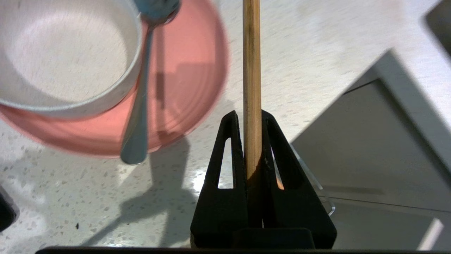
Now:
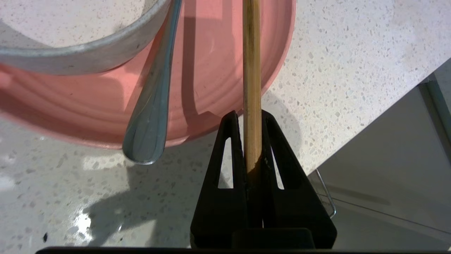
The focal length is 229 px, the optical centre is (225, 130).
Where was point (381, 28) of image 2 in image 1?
[312, 46]
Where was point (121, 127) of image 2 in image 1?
[119, 146]
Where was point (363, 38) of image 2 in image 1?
[297, 56]
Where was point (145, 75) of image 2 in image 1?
[131, 110]
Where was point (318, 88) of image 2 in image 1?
[264, 99]
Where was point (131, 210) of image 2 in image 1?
[132, 203]
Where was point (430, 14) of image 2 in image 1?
[353, 28]
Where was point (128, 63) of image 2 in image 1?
[119, 104]
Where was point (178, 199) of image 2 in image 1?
[165, 192]
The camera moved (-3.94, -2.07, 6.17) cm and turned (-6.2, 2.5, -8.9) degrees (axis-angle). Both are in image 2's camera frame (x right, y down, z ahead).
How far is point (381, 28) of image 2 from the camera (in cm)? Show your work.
Match in image 1: (312, 46)
Lens distortion: small
Without the rotation = (312, 46) rotated by (6.2, -2.5, 8.9) degrees = (318, 33)
Parallax in x = 318 - 381 = -63 px
Pixels from centre = 318 - 225 = 93 px
Depth = (focal length * move right - pixels from centre * move ahead) / parallax = (229 * (-3.94) - 93 * 6.17) / (-63) = (-902.26 - 573.81) / (-63) = -1476.07 / (-63) = 23.4 cm
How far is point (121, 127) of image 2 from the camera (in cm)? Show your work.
Match in image 1: (119, 146)
Lens distortion: small
Without the rotation = (119, 146) rotated by (6.2, -2.5, 8.9) degrees = (107, 104)
Parallax in y = 104 - 127 = -23 px
Pixels from centre = 104 - 130 = -26 px
Depth = (focal length * move down - pixels from centre * move ahead) / parallax = (229 * (-2.07) - (-26) * 6.17) / (-23) = (-474.03 - (-160.42)) / (-23) = -313.61 / (-23) = 13.6 cm
